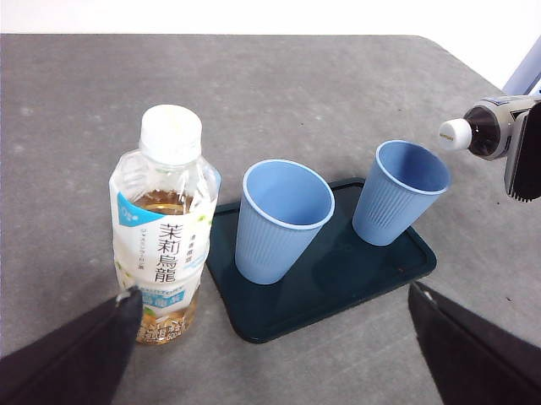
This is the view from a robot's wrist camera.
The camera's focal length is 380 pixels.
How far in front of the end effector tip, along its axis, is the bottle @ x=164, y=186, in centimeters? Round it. Still 10 cm.
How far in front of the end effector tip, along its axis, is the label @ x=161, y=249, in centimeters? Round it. Still 10 cm.
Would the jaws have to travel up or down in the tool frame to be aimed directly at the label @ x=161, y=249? For pointing at the label @ x=161, y=249, the required vertical shift in gripper coordinates is down.
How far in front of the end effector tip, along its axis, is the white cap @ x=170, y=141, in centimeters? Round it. Still 9 cm.
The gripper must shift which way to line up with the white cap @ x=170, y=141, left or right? Going by the photo, left.
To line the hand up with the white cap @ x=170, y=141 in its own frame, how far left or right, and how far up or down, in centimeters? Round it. Go 6 cm to the left and 3 cm up.
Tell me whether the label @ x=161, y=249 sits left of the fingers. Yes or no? Yes.
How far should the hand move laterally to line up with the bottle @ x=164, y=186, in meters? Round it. I'd say 0.06 m to the left.
